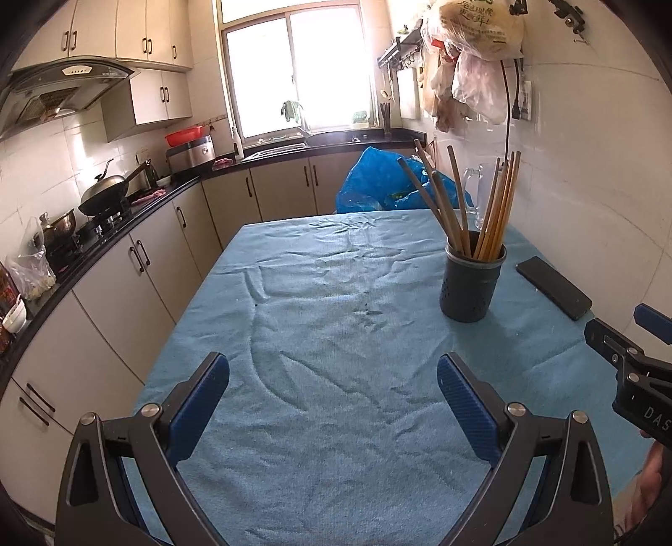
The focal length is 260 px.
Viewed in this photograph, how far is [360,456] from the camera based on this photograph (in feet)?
0.65

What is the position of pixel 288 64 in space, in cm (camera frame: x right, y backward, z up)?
(-36.2, -149.1, 172.8)

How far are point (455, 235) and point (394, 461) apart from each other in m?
0.26

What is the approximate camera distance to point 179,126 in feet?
5.28

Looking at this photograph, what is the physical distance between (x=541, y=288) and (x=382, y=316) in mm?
289

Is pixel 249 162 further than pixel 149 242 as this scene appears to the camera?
Yes

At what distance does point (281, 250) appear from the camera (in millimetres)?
524

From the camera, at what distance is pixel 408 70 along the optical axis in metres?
1.16

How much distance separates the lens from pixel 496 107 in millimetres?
518

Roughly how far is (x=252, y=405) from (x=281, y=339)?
10.0cm

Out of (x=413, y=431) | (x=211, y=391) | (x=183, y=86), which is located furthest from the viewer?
(x=183, y=86)

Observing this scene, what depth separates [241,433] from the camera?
0.22 meters

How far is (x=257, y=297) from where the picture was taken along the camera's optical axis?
406 millimetres

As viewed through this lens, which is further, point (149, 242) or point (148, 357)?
point (149, 242)

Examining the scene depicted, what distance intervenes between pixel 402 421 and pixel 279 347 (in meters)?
0.18

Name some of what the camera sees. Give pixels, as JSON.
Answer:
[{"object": "wok", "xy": [103, 191]}]

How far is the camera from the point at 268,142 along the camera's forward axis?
71.12 inches

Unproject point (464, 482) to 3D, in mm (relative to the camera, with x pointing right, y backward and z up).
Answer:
(116, -154, -179)
